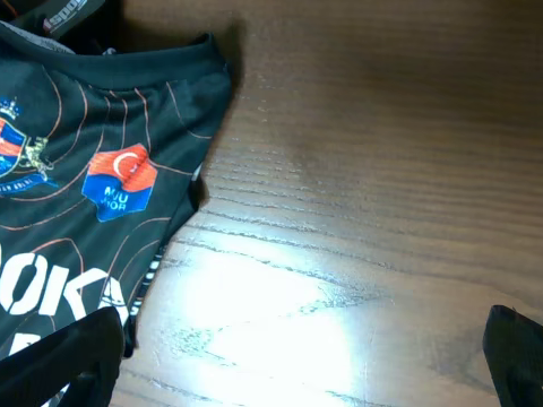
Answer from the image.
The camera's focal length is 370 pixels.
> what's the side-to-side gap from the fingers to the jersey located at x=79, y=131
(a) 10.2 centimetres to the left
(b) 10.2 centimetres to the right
a
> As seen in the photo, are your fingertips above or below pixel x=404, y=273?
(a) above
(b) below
b
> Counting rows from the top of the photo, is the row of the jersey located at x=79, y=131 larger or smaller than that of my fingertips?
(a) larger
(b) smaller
b
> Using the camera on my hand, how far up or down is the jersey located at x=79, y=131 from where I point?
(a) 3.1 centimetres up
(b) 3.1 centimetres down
a
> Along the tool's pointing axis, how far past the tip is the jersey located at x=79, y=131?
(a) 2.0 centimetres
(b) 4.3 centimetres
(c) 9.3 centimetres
c
